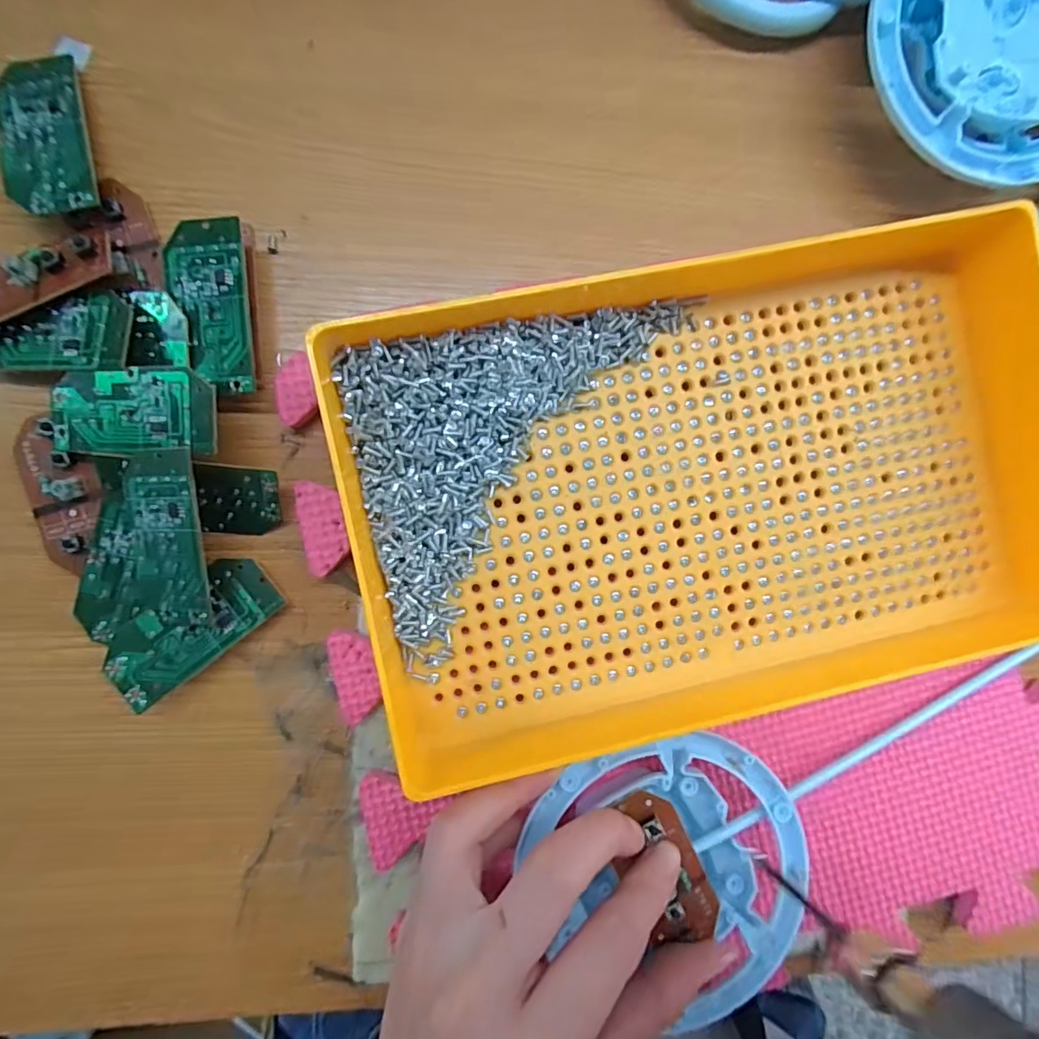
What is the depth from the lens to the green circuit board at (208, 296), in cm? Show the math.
Opposite edges: (205, 218), (220, 396)
Actual size across the view: about 6.2 cm
Size in pixels = sqrt((220 - 205)^2 + (396 - 218)^2) = 179 px
Focal length: about 530 px
Depth = focal length * actual size / size in pixels = 530 * 6.2 / 179 = 18.4 cm
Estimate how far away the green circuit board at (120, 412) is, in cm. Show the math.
Opposite edges: (50, 415), (190, 409)
Actual size across the view: about 4.8 cm
Size in pixels = sqrt((190 - 50)^2 + (415 - 409)^2) = 140 px
Depth = focal length * actual size / size in pixels = 530 * 4.8 / 140 = 18.2 cm
